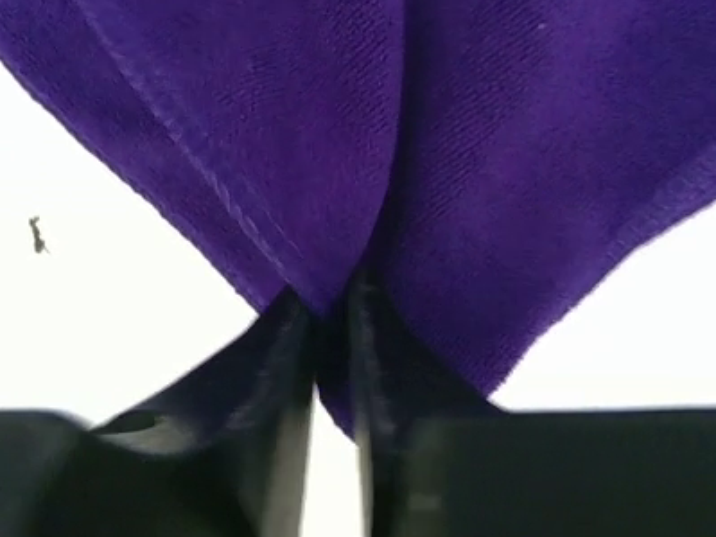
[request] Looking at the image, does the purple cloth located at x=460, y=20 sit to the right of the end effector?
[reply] yes
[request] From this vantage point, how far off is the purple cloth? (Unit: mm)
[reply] 143 millimeters
